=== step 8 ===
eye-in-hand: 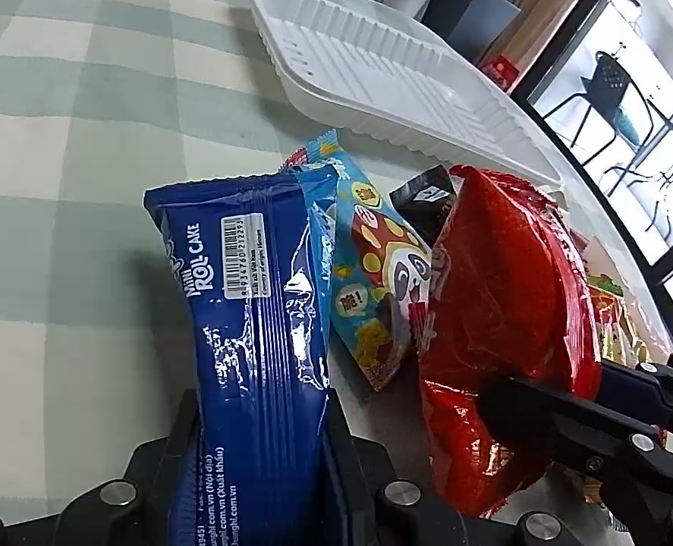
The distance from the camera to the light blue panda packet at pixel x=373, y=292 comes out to 164mm.
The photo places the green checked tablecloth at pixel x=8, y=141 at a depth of 159mm.
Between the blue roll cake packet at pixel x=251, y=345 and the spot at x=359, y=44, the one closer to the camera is the blue roll cake packet at pixel x=251, y=345.
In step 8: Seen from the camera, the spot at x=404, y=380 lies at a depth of 179mm.
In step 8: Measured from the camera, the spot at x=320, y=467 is 101mm away.
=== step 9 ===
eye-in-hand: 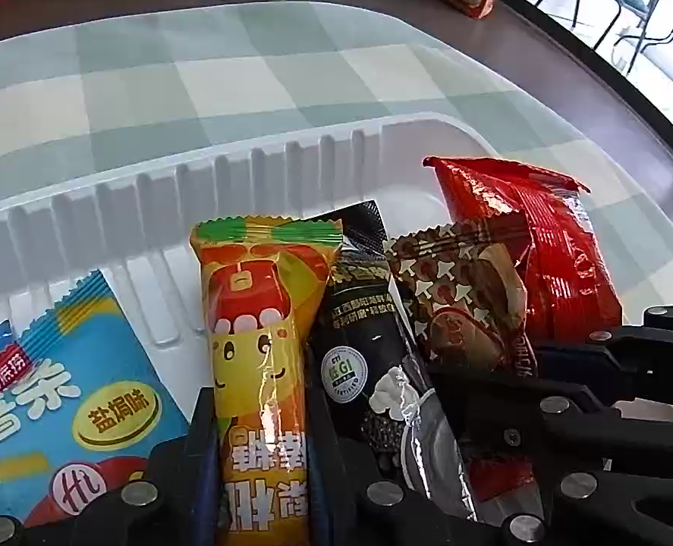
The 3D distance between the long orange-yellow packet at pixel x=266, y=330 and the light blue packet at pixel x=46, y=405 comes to 55mm.
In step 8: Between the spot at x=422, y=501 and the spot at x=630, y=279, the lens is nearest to the spot at x=422, y=501.
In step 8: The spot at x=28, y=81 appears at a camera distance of 185mm.
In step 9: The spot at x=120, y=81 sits 215mm from the camera.
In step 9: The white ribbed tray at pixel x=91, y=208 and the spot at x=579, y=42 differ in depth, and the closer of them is the white ribbed tray at pixel x=91, y=208.
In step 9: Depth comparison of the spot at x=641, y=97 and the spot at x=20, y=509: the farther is the spot at x=641, y=97.
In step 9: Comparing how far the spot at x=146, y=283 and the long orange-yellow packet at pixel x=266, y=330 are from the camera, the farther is the spot at x=146, y=283.
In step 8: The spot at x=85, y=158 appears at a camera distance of 174mm.
